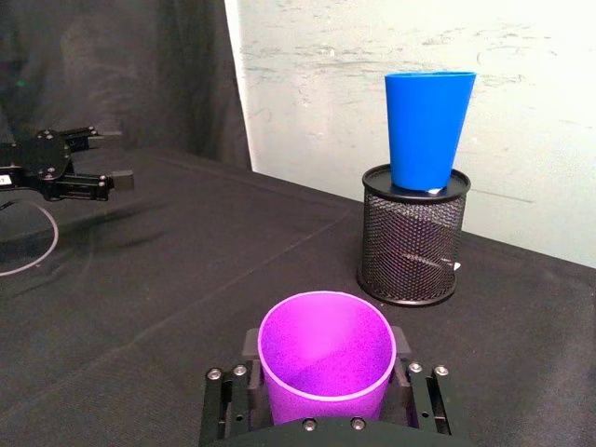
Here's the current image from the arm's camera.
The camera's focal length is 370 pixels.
please estimate depth for the surface at (41, 293) 13in
Would you say the surface at (220, 295) is behind the surface at (103, 86), depth-wise, from the camera's view? Yes or no? no
Which is nearer to the camera, would you say: the surface at (37, 115) or the surface at (411, 133)? the surface at (411, 133)
